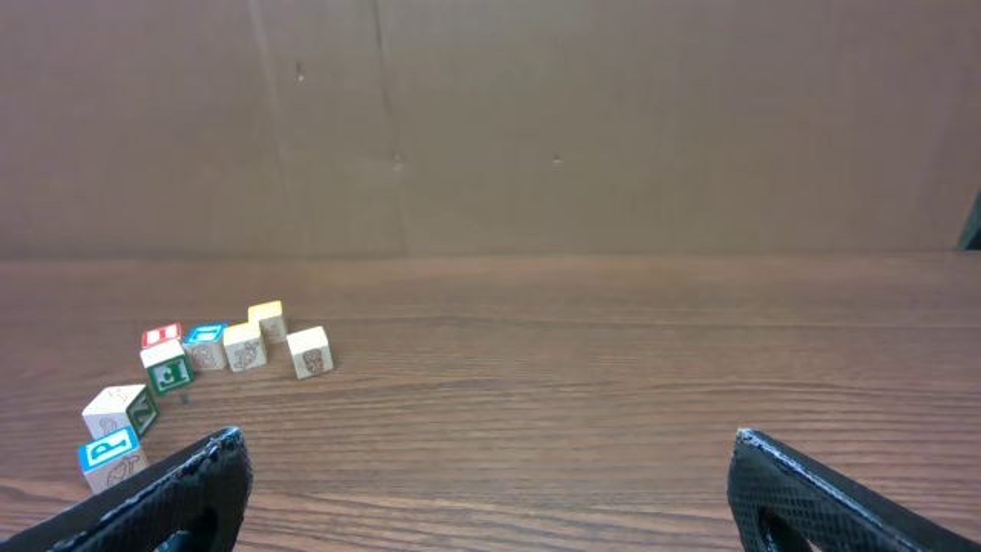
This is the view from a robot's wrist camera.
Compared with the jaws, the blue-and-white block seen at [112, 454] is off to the left.
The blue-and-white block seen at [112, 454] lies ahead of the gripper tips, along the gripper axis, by 16.4 cm.
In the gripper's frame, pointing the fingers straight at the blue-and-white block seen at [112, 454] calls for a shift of 23.9 cm to the left and 16.4 cm down.
